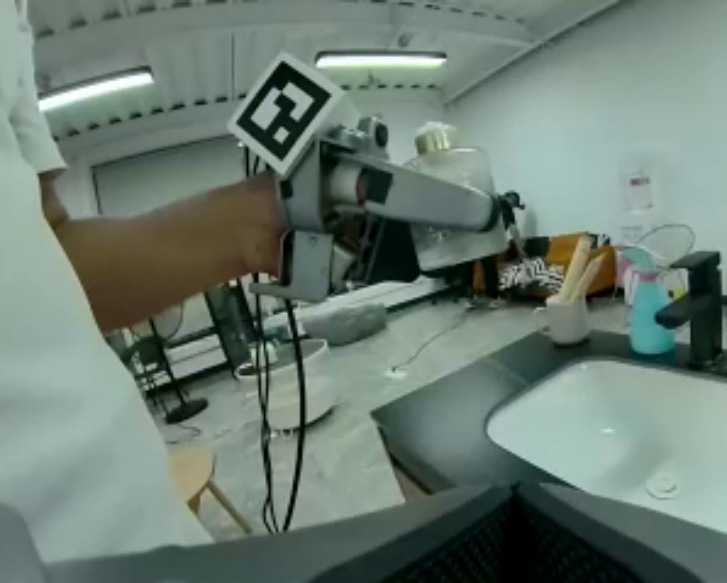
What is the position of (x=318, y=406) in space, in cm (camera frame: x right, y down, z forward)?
(-31.5, 73.2, 246.4)

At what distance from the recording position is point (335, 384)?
3.01 meters

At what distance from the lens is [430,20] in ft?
9.23

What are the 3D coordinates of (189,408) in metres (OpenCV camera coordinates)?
(-1.574, 0.978, 3.335)

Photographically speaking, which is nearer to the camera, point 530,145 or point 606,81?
point 606,81

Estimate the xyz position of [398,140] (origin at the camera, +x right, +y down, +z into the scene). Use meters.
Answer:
(0.383, -2.023, 4.909)

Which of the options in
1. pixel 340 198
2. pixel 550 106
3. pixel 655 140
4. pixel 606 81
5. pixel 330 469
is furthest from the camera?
pixel 550 106

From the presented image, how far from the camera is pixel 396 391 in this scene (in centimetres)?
253.5

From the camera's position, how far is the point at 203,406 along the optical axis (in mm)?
3384

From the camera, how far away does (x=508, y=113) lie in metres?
3.83

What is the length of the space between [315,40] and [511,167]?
2453mm

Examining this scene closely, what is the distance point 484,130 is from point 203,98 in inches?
127.58

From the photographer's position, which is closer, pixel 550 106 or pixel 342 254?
pixel 342 254

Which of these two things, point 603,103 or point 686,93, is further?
point 603,103

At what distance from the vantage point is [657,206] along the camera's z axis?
7.748 feet

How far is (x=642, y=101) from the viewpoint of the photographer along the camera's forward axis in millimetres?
2281

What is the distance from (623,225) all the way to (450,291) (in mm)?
2722

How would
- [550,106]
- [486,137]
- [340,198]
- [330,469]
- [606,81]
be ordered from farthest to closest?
1. [486,137]
2. [550,106]
3. [606,81]
4. [330,469]
5. [340,198]

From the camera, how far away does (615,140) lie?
8.563 ft

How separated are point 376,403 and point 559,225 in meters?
2.63

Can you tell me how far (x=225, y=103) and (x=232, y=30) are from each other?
6.150 ft

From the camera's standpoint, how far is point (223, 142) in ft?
14.54

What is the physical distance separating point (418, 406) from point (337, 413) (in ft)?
6.53
